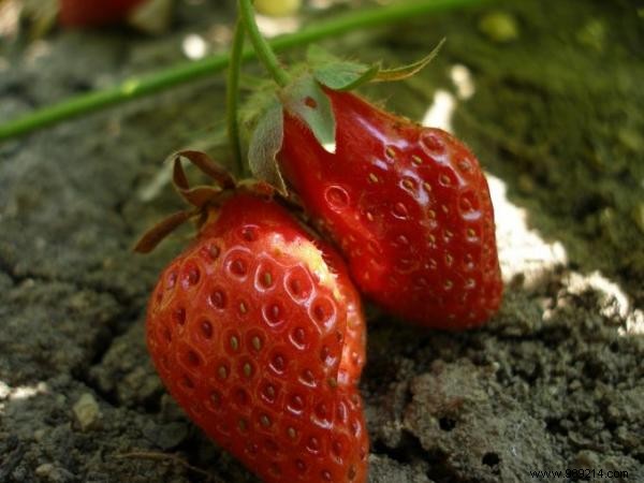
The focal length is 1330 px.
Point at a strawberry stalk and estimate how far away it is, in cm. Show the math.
Location: (235, 99)
Endpoints: (235, 173), (237, 20)
Apparent size = √((237 − 235)² + (173 − 20)²) = 153 px
Actual size ≈ 2.1 cm
Distance from the camera = focal length × actual size / apparent size = 1330 × 2.1 / 153 = 18.3 cm
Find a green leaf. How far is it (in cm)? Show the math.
Location: (267, 148)
Endpoints: (267, 181), (274, 102)
Apparent size = √((274 − 267)² + (181 − 102)²) = 79 px
Actual size ≈ 1.1 cm
Distance from the camera = focal length × actual size / apparent size = 1330 × 1.1 / 79 = 18.5 cm
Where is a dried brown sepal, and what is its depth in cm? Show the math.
Location: (163, 230)
Endpoints: (134, 250), (194, 209)
Apparent size = √((194 − 134)² + (250 − 209)²) = 73 px
Actual size ≈ 1.0 cm
Distance from the camera = focal length × actual size / apparent size = 1330 × 1.0 / 73 = 18.2 cm
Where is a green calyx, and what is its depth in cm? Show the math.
Location: (309, 105)
Endpoints: (249, 148), (442, 41)
Apparent size = √((442 − 249)² + (148 − 41)²) = 221 px
Actual size ≈ 2.9 cm
Distance from the camera = focal length × actual size / apparent size = 1330 × 2.9 / 221 = 17.5 cm
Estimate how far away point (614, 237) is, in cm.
20.6
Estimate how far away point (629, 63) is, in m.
0.24
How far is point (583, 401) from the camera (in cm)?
18.4
